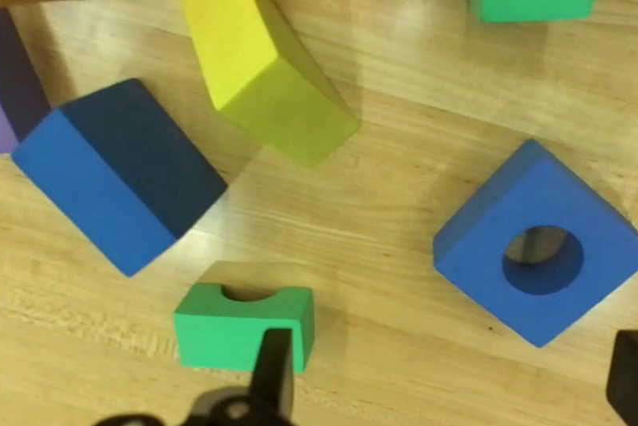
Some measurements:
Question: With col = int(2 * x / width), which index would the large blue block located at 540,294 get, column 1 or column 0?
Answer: column 1

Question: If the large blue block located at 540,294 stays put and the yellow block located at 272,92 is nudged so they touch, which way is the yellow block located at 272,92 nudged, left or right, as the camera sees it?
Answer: right

